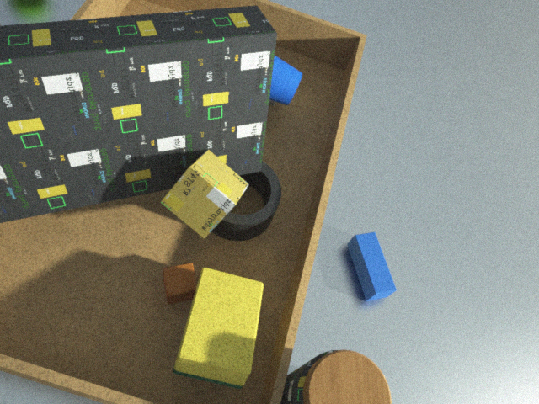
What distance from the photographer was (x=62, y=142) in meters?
0.426

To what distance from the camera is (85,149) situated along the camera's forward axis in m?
0.441

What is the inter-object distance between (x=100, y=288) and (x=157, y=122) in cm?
20.6

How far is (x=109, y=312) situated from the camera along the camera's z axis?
0.500 meters

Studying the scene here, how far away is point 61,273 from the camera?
1.676ft

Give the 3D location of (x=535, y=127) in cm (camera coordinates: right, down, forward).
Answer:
(47.3, -13.3, 79.2)

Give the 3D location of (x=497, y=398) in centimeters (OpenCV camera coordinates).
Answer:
(27.6, 23.9, 54.0)

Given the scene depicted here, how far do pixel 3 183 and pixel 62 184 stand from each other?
0.053m

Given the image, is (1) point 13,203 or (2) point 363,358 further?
(1) point 13,203

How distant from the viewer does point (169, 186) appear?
0.523m

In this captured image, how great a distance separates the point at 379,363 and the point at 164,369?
25.1cm

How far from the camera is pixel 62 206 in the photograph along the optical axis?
0.486 meters

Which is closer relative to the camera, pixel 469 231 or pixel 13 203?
pixel 13 203

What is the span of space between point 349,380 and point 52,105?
1.158 feet

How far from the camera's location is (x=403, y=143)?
0.713 metres

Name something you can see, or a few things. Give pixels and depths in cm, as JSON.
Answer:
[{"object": "box", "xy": [205, 194], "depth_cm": 45.7}, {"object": "block", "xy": [179, 283], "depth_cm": 49.7}]

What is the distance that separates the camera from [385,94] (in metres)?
0.759

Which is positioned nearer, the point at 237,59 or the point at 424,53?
the point at 237,59
